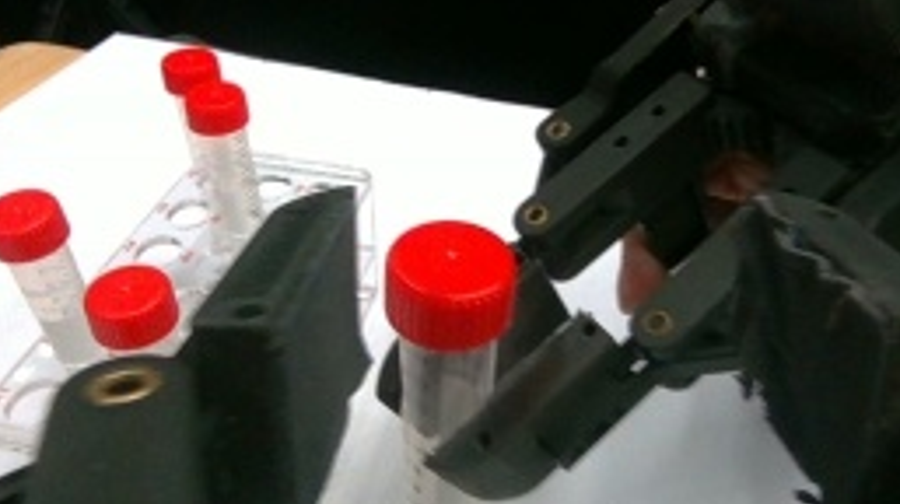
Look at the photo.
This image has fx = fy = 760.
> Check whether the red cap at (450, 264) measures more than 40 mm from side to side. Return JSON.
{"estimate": false}
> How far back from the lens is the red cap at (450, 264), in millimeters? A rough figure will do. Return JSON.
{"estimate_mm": 123}
